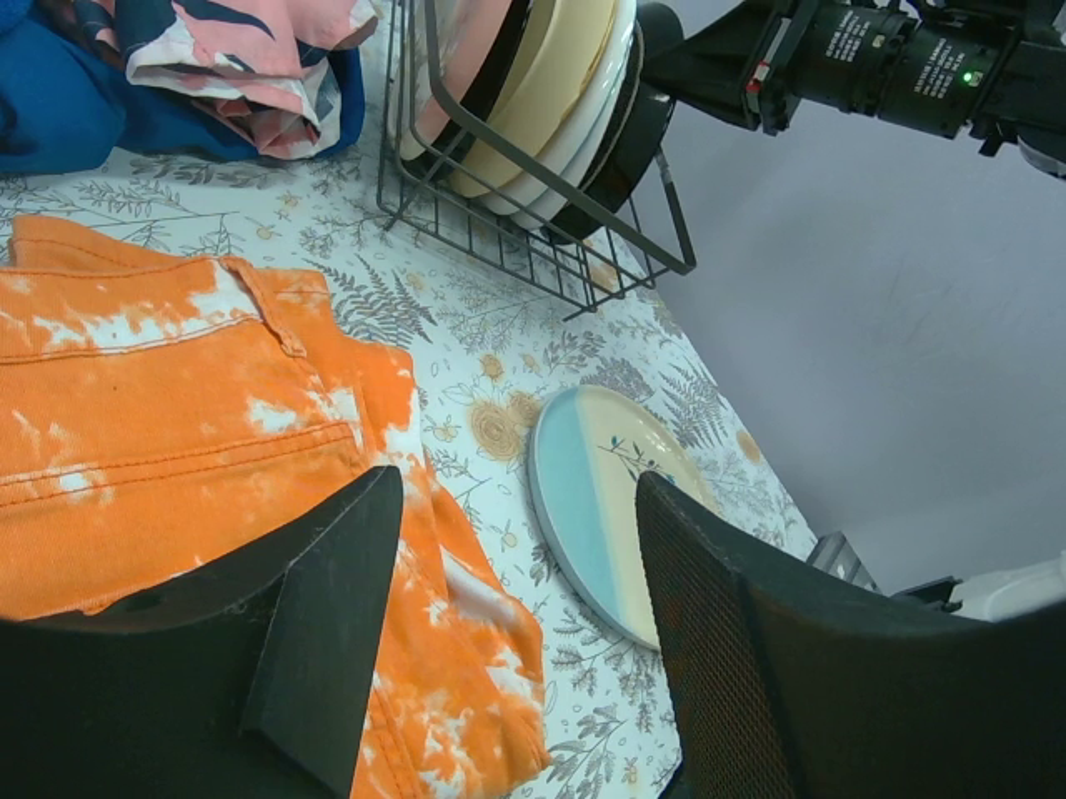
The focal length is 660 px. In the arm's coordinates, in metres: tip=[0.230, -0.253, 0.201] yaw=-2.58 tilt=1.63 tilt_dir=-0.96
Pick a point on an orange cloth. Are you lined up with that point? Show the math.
Orange cloth: pixel (190, 400)
Where the gripper would land if it went straight down: (211, 700)
Offset right in the picture ≈ -0.057 m
Offset up in the picture ≈ 0.093 m
Picture right, in the arm's axes = (cos(yaw), sin(yaw)) = (cos(-2.58), sin(-2.58)) = (-0.846, -0.533)
Picture up, in the arm's axes = (-sin(yaw), cos(yaw)) = (0.533, -0.846)
Move = offset right × picture right + offset up × picture up = -0.057 × (-0.846, -0.533) + 0.093 × (0.533, -0.846) = (0.098, -0.048) m
Target = tip + move = (0.230, -0.253) + (0.098, -0.048) = (0.328, -0.301) m
Distance to move = √(0.098² + (-0.048)²) = 0.109 m
Lined up (within 0.02 m)? 0.109 ≥ 0.02, so no
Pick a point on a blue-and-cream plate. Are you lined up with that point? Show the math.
Blue-and-cream plate: pixel (593, 441)
Where the gripper would land if it went straight down: (211, 700)
Offset right in the picture ≈ 0.206 m
Offset up in the picture ≈ 0.233 m
Picture right, in the arm's axes = (cos(yaw), sin(yaw)) = (cos(-2.58), sin(-2.58)) = (-0.846, -0.533)
Picture up, in the arm's axes = (-sin(yaw), cos(yaw)) = (0.533, -0.846)
Move = offset right × picture right + offset up × picture up = 0.206 × (-0.846, -0.533) + 0.233 × (0.533, -0.846) = (-0.050, -0.307) m
Target = tip + move = (0.230, -0.253) + (-0.050, -0.307) = (0.180, -0.560) m
Distance to move = √((-0.050)² + (-0.307)²) = 0.311 m
Lined up (within 0.02 m)? 0.311 ≥ 0.02, so no
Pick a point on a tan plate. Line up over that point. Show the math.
Tan plate: pixel (560, 50)
Where the gripper would land if it went straight down: (211, 700)
Offset right in the picture ≈ 0.036 m
Offset up in the picture ≈ 0.378 m
Picture right, in the arm's axes = (cos(yaw), sin(yaw)) = (cos(-2.58), sin(-2.58)) = (-0.846, -0.533)
Picture up, in the arm's axes = (-sin(yaw), cos(yaw)) = (0.533, -0.846)
Move = offset right × picture right + offset up × picture up = 0.036 × (-0.846, -0.533) + 0.378 × (0.533, -0.846) = (0.171, -0.339) m
Target = tip + move = (0.230, -0.253) + (0.171, -0.339) = (0.401, -0.592) m
Distance to move = √(0.171² + (-0.339)²) = 0.380 m
Lined up before moving (within 0.02 m)? 0.380 ≥ 0.02, so no
